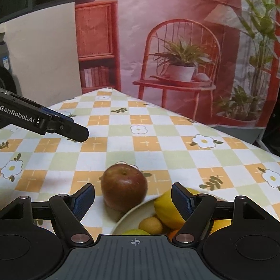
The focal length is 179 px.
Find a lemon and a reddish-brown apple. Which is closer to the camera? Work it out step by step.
Lemon: at (169, 210), depth ≈ 19.0 cm
Reddish-brown apple: at (125, 187), depth ≈ 21.2 cm
Compare the depths: 19.0 < 21.2
Closer to the camera: lemon
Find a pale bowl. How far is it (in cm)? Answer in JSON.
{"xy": [132, 213], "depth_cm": 21.0}
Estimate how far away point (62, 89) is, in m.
1.184
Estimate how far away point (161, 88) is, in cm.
90.7
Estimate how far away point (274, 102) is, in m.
0.903
